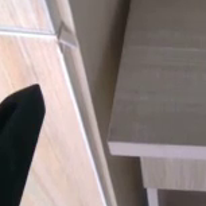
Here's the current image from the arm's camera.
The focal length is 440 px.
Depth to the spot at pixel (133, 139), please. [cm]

Looks like 46.1 cm.

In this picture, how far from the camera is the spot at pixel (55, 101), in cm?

About 48.9 cm from the camera.

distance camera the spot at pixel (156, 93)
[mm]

The camera is 490 mm from the spot at pixel (156, 93).

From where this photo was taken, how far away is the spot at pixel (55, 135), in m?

0.549 m from the camera.

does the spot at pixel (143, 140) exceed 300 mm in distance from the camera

Yes

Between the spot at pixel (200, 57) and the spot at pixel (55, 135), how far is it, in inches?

My estimate is 7.6 in.

